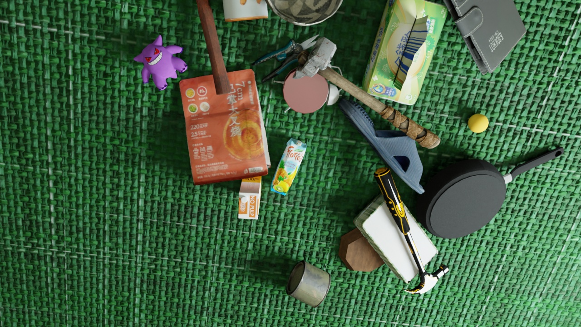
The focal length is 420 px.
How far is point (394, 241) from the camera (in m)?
0.94
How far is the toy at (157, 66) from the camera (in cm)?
83.2
